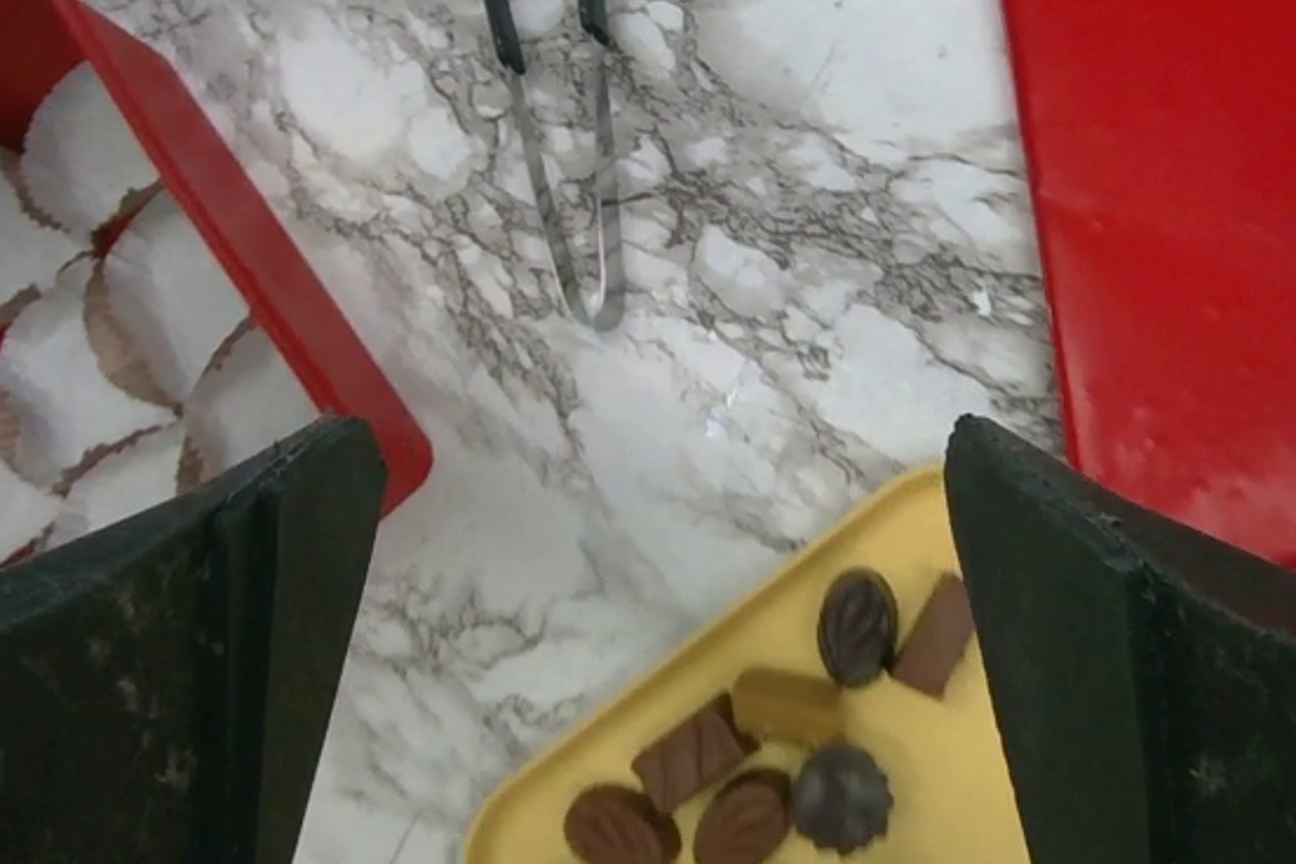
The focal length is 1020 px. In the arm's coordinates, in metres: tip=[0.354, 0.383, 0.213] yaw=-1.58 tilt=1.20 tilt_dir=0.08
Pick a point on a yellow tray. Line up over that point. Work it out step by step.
Yellow tray: at (933, 738)
Spot straight below the gripper: (812, 550)
Error right in the image ≈ 0.033 m
Error up in the image ≈ -0.055 m
Image right, in the arm's axes = (cos(yaw), sin(yaw)) = (cos(-1.58), sin(-1.58)) = (-0.009, -1.000)
Image up, in the arm's axes = (-sin(yaw), cos(yaw)) = (1.000, -0.009)
Move = error right × image right + error up × image up = 0.033 × (-0.009, -1.000) + (-0.055) × (1.000, -0.009) = (-0.055, -0.033) m
Target = tip + move = (0.354, 0.383) + (-0.055, -0.033) = (0.299, 0.350) m
Length of the move = √((-0.055)² + (-0.033)²) = 0.064 m
Lined up before moving (within 0.02 m)? 0.064 ≥ 0.02, so no
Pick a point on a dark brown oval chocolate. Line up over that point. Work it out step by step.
Dark brown oval chocolate: at (747, 820)
Spot straight below the gripper: (812, 550)
Error right in the image ≈ -0.022 m
Error up in the image ≈ -0.077 m
Image right, in the arm's axes = (cos(yaw), sin(yaw)) = (cos(-1.58), sin(-1.58)) = (-0.009, -1.000)
Image up, in the arm's axes = (-sin(yaw), cos(yaw)) = (1.000, -0.009)
Move = error right × image right + error up × image up = -0.022 × (-0.009, -1.000) + (-0.077) × (1.000, -0.009) = (-0.077, 0.023) m
Target = tip + move = (0.354, 0.383) + (-0.077, 0.023) = (0.277, 0.406) m
Length of the move = √((-0.077)² + 0.023²) = 0.080 m
Lined up before moving (within 0.02 m)? 0.080 ≥ 0.02, so no
